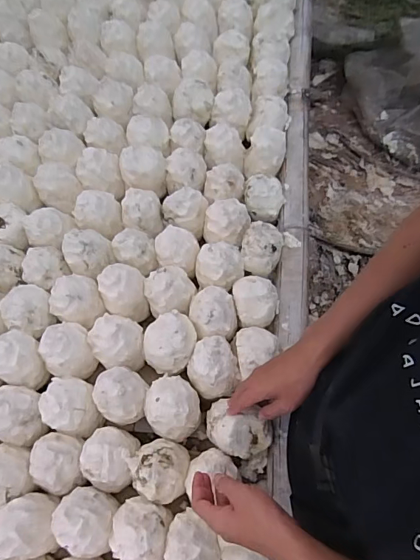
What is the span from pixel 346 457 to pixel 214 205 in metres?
0.505

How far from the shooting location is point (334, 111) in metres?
1.645

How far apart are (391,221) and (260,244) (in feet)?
2.954

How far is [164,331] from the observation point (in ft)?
2.177

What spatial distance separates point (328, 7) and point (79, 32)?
1456 millimetres

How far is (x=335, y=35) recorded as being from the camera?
5.526 feet

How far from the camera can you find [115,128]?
845 millimetres

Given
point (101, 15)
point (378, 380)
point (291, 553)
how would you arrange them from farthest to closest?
point (101, 15), point (291, 553), point (378, 380)

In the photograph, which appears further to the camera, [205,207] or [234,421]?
[205,207]

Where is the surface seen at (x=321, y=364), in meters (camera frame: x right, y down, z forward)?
(0.138, 0.106, 0.505)

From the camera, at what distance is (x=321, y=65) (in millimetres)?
1769

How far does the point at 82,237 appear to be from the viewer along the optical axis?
0.717 m

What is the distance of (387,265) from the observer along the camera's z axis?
450 mm

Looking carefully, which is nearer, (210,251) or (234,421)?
(234,421)

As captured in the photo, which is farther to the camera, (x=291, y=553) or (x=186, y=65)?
(x=186, y=65)

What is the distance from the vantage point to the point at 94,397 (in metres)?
0.623

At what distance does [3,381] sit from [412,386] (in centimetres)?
63.0

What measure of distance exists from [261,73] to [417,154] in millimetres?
897

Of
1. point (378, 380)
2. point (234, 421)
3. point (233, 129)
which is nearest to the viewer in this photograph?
point (378, 380)

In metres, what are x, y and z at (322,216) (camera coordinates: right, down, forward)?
(0.378, -0.204, 1.403)

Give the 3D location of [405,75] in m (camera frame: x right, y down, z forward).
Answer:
(0.706, -0.726, 1.554)

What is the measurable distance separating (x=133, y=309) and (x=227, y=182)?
0.285m

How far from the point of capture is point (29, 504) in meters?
0.559
